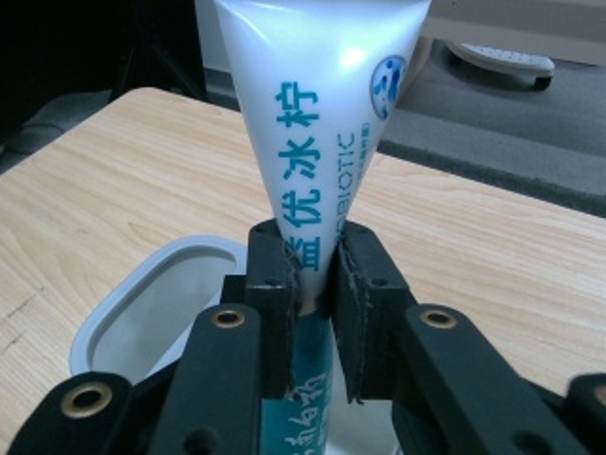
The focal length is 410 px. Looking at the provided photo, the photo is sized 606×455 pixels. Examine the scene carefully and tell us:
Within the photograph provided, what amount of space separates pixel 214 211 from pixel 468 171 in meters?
1.12

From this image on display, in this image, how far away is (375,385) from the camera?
0.08 meters

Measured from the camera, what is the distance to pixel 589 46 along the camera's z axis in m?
1.05

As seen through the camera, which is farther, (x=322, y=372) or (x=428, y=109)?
(x=428, y=109)

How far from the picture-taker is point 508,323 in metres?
0.27

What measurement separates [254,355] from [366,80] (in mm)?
52

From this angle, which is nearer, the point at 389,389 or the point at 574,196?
the point at 389,389

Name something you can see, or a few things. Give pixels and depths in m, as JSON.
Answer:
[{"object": "pale grey cup", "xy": [120, 302], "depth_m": 0.150}, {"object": "white toothpaste tube", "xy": [317, 114], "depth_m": 0.077}]

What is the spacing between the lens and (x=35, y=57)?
3.851 feet

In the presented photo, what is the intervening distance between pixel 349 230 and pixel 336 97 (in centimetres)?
3.5

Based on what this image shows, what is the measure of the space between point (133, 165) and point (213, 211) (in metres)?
0.11

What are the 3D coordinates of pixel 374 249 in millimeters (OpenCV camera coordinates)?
(15, 5, 91)

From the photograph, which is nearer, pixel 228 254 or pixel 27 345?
pixel 228 254

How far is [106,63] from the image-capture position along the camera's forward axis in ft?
4.57

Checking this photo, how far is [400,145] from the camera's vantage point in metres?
1.38

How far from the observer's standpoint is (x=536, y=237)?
0.32 m

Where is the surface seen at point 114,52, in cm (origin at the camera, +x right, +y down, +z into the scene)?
(-65.5, -61.0, 138.0)

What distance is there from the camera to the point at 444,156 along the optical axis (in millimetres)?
1340
